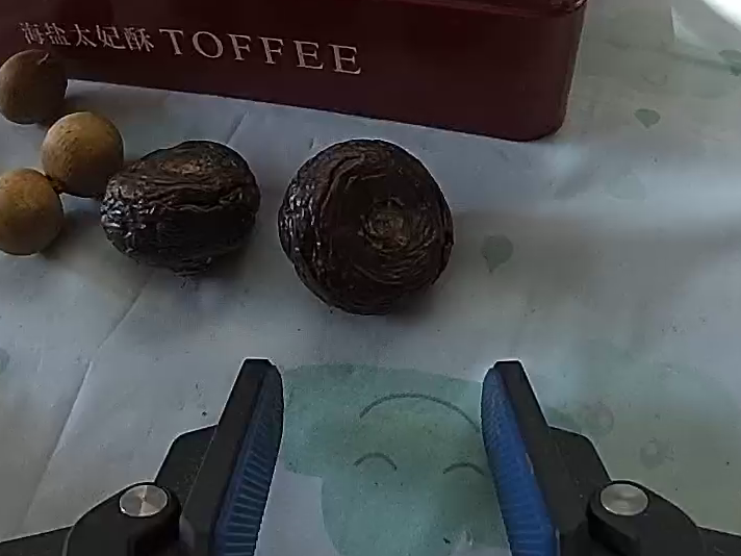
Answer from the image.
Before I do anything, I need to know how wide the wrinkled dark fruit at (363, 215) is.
36 millimetres
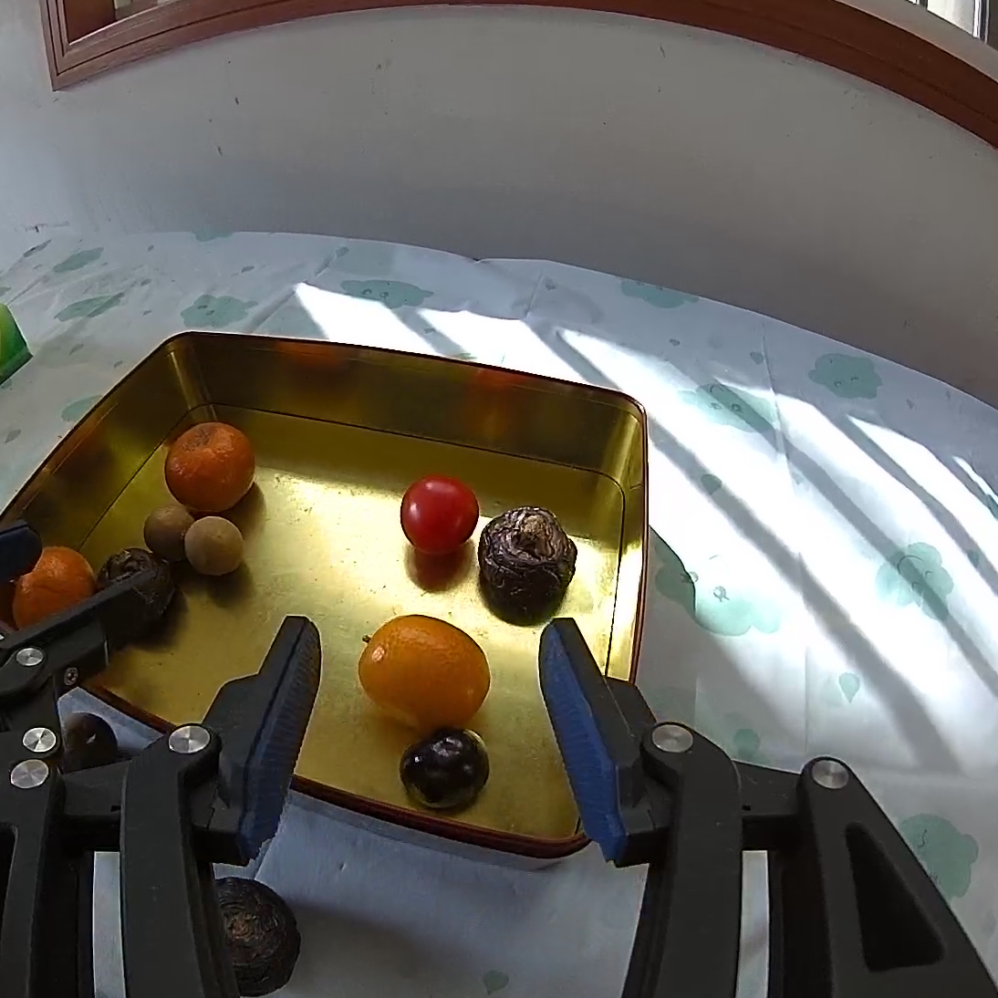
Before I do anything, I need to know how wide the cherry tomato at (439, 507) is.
30 millimetres
